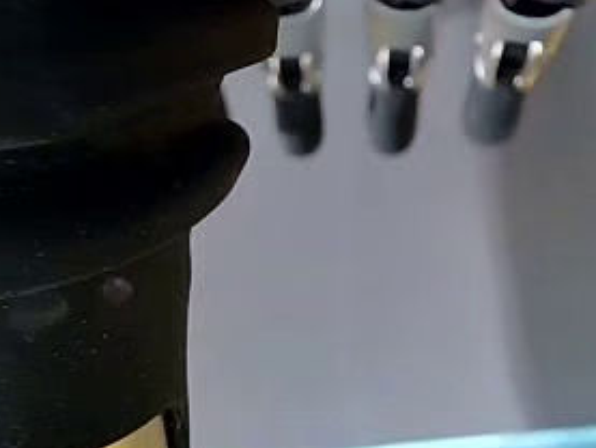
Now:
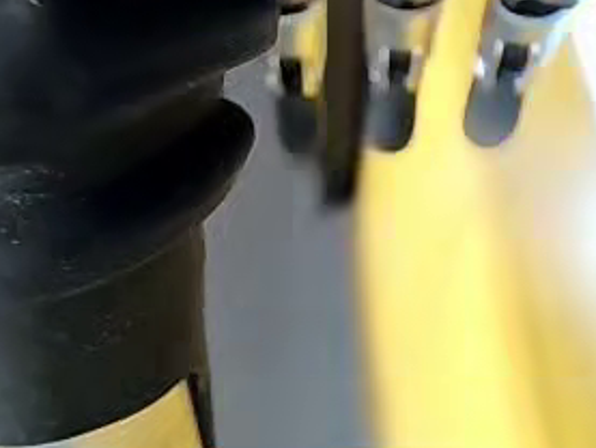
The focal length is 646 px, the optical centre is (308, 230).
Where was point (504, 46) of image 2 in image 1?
on the gripper
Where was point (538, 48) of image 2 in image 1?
on the gripper
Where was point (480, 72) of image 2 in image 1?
on the gripper
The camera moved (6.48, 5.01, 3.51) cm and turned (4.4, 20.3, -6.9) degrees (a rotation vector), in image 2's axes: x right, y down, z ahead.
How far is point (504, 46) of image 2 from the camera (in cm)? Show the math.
Match in image 1: it moves with the camera, so can't triangulate
Depth by eye ≈ 15.1 cm
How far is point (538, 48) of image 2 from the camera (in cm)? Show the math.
Match in image 1: it moves with the camera, so can't triangulate
Depth by eye ≈ 15.0 cm
